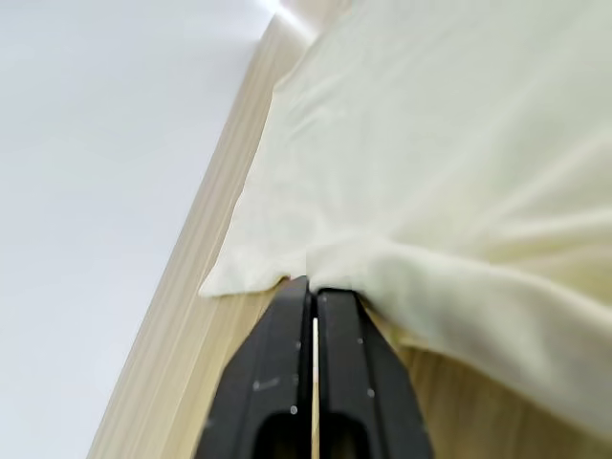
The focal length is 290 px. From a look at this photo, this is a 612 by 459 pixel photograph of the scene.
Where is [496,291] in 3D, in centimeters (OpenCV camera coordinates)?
(5.2, 1.2, 8.1)

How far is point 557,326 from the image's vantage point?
7.2cm

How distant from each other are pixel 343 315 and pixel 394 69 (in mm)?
201

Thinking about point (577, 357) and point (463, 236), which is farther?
point (463, 236)

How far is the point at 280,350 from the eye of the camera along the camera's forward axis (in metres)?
0.062

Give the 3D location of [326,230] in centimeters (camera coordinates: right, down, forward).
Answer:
(1.0, -1.2, 18.9)

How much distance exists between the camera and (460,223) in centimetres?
11.4

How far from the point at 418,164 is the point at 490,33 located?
0.254ft

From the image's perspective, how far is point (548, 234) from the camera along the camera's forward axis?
0.090m

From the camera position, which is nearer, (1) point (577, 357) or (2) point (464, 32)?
(1) point (577, 357)

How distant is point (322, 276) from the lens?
3.22 inches

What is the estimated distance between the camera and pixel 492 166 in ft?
0.379

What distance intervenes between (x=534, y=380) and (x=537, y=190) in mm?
62

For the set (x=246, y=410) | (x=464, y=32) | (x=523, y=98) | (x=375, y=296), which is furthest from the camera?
(x=464, y=32)

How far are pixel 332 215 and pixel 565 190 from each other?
0.121 meters

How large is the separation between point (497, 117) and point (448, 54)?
0.227 feet

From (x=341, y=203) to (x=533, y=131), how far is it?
4.09 inches

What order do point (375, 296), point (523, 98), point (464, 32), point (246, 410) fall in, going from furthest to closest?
point (464, 32), point (523, 98), point (375, 296), point (246, 410)

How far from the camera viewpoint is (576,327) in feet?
0.226

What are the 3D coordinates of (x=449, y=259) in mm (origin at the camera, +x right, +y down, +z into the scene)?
(43, 3, 90)

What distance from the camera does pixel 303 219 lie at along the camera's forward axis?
0.711 feet

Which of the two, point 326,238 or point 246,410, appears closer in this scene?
point 246,410

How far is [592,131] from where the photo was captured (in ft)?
0.316
